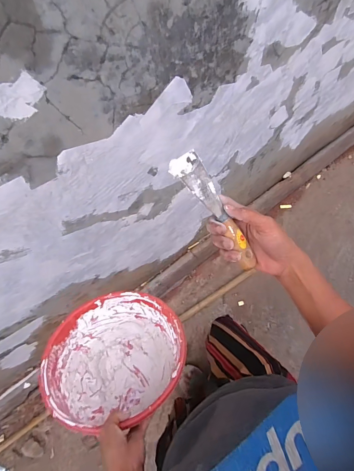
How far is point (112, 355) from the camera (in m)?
0.579
